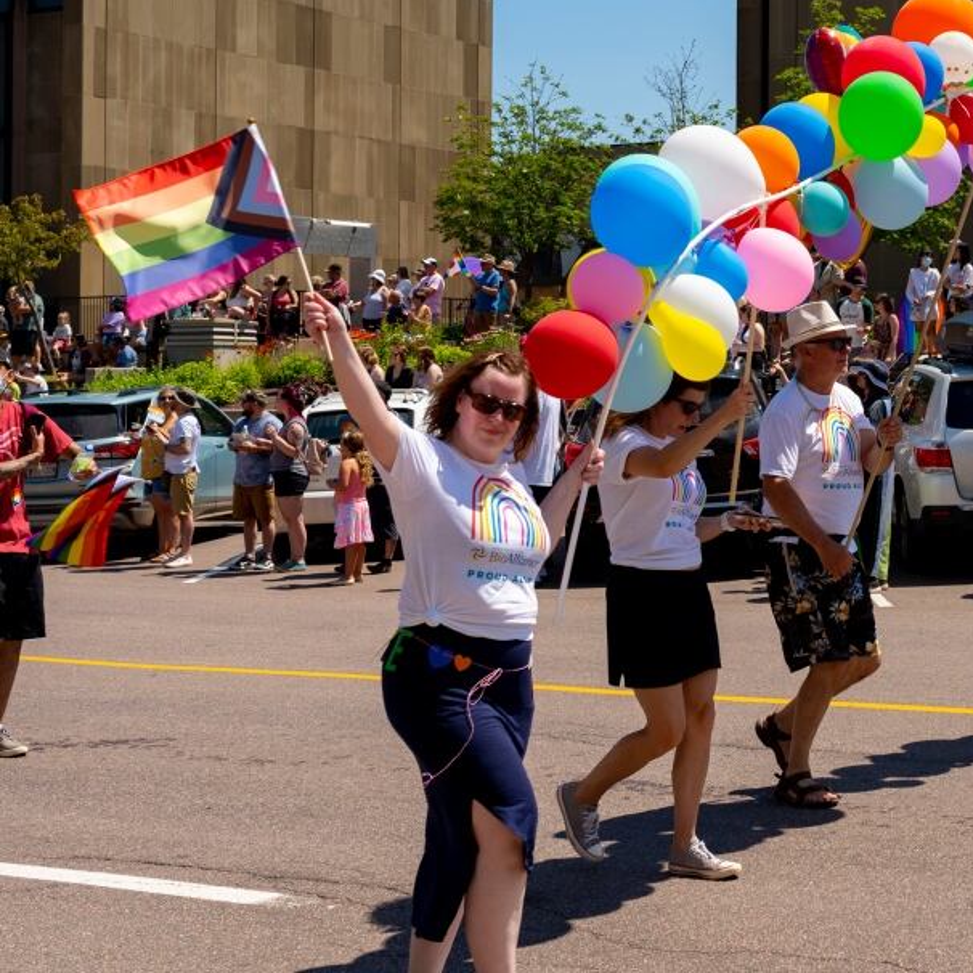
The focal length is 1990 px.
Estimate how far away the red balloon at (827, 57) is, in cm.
843.0
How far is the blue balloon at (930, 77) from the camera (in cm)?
838.3
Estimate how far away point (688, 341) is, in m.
6.67
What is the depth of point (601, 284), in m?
6.61
